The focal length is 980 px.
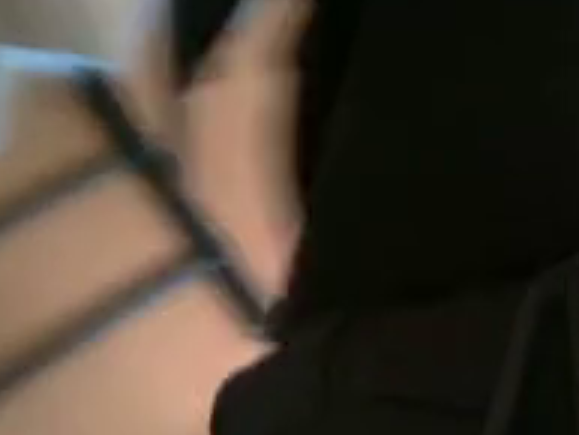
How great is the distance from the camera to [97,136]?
1318 mm

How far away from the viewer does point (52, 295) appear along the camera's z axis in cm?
124.5

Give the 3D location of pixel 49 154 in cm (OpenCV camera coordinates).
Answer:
(-27.5, -7.1, 130.7)

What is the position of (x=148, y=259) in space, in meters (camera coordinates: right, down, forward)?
(-0.161, 0.053, 1.269)

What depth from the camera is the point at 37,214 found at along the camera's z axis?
127.4 centimetres

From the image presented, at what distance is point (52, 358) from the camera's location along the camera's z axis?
122.3 cm

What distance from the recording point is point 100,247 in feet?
4.162

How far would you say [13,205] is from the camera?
1.277m

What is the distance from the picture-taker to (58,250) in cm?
126.3

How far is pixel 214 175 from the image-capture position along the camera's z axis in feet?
4.306

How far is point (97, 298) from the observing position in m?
1.248
